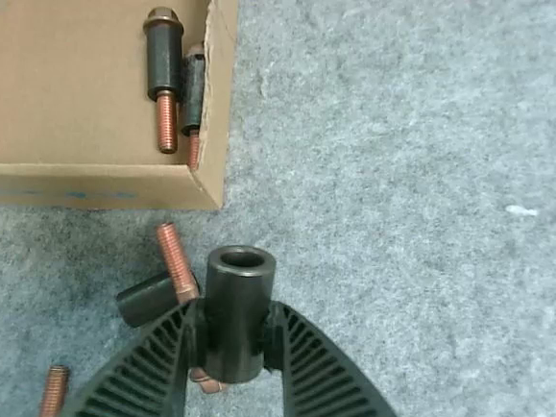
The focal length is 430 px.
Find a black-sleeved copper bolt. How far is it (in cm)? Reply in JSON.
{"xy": [164, 29], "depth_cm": 21.8}
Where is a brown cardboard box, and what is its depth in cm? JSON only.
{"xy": [49, 112], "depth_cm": 23.8}
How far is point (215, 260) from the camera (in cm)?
11.8
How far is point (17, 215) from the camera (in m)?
0.230
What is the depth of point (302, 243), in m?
0.202
